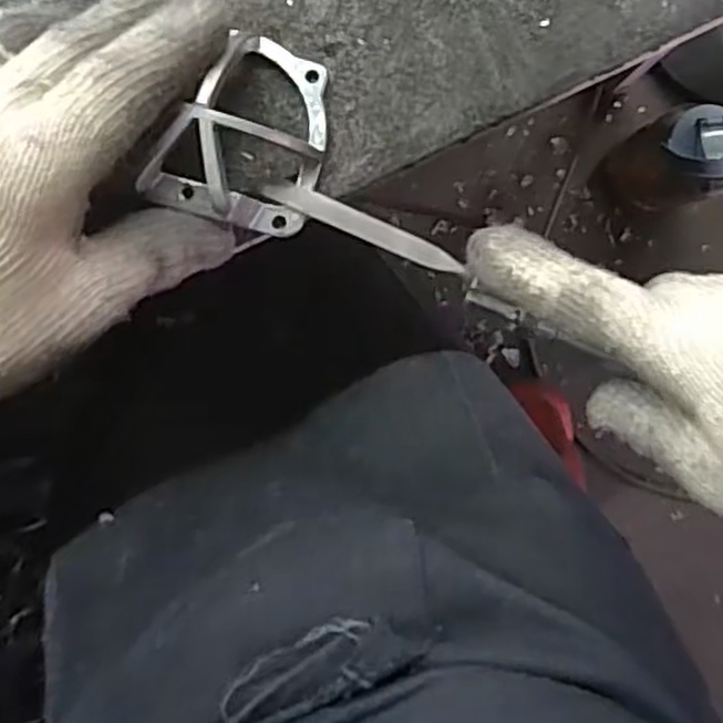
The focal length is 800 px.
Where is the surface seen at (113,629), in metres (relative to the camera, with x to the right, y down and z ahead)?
(-0.118, 0.125, 0.473)

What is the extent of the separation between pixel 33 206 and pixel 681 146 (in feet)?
2.262

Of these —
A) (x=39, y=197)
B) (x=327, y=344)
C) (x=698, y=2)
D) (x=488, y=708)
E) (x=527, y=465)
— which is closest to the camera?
(x=39, y=197)

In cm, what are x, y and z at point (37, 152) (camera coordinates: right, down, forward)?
(-10.1, -6.9, 26.6)

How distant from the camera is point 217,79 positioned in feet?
0.970

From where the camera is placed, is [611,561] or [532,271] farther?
[611,561]

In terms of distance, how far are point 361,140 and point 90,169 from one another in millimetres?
108

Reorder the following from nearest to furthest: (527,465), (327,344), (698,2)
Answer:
(698,2) → (527,465) → (327,344)

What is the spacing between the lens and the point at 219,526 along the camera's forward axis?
47.5cm

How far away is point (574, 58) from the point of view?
1.049 ft

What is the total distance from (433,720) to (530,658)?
0.060 metres

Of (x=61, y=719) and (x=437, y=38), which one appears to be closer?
(x=437, y=38)

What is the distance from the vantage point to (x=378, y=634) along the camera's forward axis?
0.370 metres

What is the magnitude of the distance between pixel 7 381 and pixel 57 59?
0.363 ft

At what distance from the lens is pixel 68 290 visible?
298 mm

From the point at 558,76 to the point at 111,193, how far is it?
0.186m

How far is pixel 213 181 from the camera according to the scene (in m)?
0.300

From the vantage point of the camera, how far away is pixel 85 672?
48.0 cm

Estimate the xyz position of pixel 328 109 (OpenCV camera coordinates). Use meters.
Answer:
(-0.014, -0.108, 0.331)

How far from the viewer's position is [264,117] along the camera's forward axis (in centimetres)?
33.5

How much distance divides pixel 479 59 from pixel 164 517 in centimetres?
31.1

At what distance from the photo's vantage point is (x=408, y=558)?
0.415m

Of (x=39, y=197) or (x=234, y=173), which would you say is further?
(x=234, y=173)
